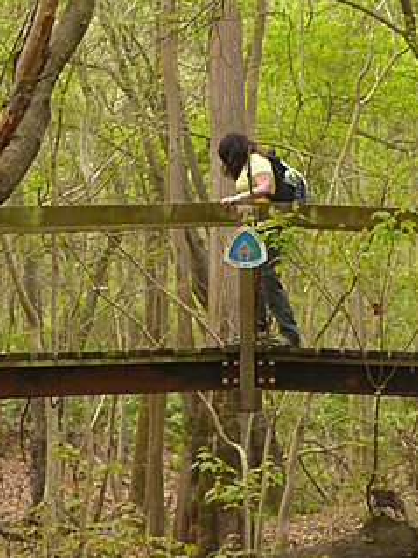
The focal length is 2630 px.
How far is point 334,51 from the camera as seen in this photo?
32.2m

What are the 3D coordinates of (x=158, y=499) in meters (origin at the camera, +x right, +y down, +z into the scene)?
(-0.51, 2.19, 26.27)

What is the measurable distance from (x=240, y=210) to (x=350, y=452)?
15672 mm

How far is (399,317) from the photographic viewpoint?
42.5 metres

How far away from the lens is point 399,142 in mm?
36827

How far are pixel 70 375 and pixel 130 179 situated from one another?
692 inches

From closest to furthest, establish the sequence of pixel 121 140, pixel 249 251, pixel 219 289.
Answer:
pixel 249 251
pixel 219 289
pixel 121 140

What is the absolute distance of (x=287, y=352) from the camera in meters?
16.7

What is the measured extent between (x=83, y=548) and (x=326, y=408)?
734 inches

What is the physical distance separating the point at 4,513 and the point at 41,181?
27.9 feet

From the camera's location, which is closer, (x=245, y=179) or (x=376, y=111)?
(x=245, y=179)

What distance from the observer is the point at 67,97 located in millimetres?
28906

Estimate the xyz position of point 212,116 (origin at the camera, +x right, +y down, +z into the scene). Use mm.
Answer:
(32, -1482, 23940)

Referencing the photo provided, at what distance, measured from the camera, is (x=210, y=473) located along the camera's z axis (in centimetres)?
2486

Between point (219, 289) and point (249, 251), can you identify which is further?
point (219, 289)

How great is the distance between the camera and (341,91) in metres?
33.0

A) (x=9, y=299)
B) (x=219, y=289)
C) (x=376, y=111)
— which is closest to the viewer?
(x=219, y=289)

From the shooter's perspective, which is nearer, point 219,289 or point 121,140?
point 219,289

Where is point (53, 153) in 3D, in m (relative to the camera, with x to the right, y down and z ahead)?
(-1.44, -1.17, 24.39)

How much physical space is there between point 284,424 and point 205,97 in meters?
4.29

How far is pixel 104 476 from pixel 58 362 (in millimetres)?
6689

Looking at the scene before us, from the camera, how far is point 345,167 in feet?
90.0

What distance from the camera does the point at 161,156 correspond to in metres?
30.3
